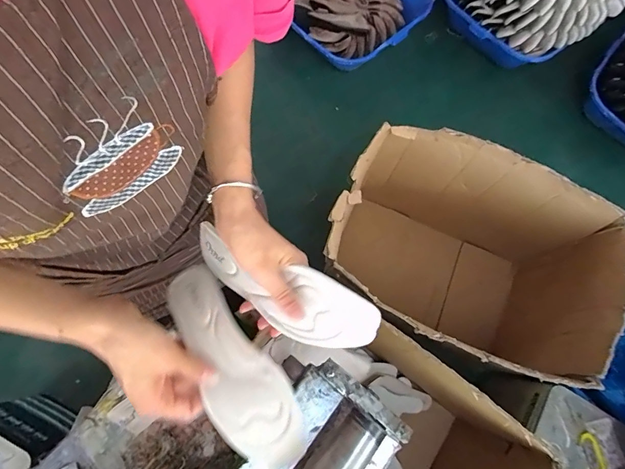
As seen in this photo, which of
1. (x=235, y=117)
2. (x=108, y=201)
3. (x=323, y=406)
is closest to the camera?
(x=108, y=201)

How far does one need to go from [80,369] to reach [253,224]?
121.7 centimetres

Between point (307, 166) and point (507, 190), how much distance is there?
716 mm

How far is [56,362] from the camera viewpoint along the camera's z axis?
1241 mm

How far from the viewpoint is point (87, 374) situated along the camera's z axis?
4.074ft

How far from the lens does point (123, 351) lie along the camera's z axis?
0.32 metres

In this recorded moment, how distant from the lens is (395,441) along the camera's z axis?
0.41m

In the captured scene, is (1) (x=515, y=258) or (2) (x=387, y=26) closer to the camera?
(1) (x=515, y=258)

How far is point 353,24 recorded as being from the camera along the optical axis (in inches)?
60.01

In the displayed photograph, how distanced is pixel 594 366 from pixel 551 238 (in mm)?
418

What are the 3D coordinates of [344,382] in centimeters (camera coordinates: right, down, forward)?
(3.3, 15.4, 41.0)

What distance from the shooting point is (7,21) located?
0.14m

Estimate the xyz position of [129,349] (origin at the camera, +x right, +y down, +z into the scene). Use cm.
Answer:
(-15.0, 9.4, 31.5)

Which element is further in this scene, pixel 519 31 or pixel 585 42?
pixel 585 42

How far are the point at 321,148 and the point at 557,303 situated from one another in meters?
0.94

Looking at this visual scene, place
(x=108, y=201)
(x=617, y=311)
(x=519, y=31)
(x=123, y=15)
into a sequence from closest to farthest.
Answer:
(x=123, y=15) → (x=108, y=201) → (x=617, y=311) → (x=519, y=31)

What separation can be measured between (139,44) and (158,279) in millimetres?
334

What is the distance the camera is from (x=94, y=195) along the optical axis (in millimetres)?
264

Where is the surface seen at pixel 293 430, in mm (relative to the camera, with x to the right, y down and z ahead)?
(-19, 184, 371)

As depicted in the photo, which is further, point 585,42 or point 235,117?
point 585,42

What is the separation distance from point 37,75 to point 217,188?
0.20 meters

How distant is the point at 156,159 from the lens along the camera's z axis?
280 mm

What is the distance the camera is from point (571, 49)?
1855 millimetres
